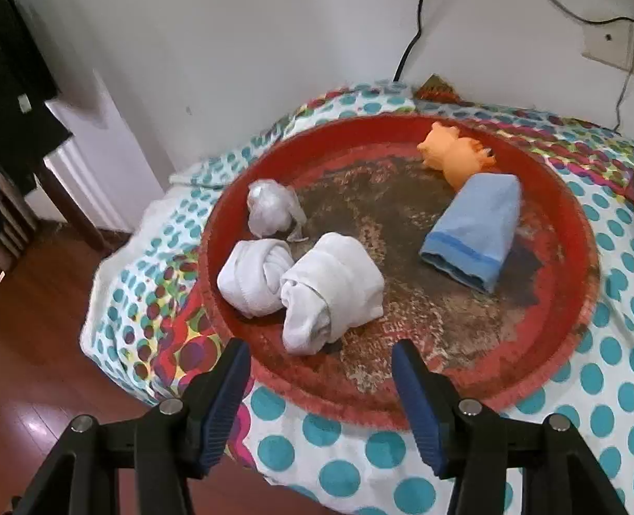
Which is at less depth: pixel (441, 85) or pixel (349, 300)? pixel (349, 300)
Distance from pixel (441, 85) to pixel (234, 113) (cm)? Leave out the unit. 40.4
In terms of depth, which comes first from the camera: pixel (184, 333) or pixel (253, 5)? pixel (184, 333)
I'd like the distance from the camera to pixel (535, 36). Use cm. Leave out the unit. 28.9
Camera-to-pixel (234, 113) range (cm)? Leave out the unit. 59.2
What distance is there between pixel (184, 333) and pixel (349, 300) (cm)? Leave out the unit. 14.5
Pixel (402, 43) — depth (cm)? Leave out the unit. 38.7
